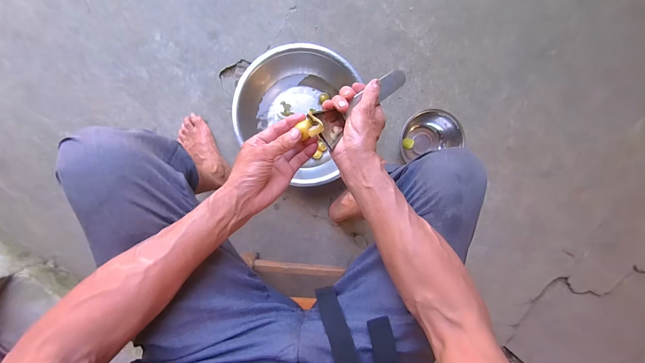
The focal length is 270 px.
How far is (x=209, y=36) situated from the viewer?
762 millimetres

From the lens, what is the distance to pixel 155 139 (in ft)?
1.261

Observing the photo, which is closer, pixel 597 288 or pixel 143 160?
pixel 143 160

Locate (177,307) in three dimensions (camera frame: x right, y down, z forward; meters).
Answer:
(-0.188, 0.164, 0.356)

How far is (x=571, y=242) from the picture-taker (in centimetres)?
93.1

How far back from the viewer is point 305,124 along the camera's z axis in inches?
15.19

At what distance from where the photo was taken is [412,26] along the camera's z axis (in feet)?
2.704

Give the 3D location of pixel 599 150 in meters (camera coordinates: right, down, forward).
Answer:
(0.927, -0.105, 0.915)

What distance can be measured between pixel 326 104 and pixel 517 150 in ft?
2.628

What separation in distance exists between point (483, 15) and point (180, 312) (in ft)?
3.512

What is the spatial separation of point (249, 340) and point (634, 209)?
4.296 ft

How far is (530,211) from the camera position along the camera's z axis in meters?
0.924

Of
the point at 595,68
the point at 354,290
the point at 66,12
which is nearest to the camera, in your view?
the point at 354,290

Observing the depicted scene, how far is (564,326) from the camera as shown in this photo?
946 millimetres

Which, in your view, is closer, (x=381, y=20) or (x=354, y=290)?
(x=354, y=290)

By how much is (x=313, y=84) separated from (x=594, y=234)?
3.482 ft

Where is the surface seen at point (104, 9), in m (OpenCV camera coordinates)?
(-0.580, -0.459, 0.728)

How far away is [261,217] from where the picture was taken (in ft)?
2.683

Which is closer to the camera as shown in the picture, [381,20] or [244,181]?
[244,181]

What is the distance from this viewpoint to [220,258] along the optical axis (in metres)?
0.390

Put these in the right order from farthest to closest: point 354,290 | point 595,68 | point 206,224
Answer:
point 595,68 > point 354,290 > point 206,224

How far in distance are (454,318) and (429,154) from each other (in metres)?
0.225

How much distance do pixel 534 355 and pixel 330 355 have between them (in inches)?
43.50
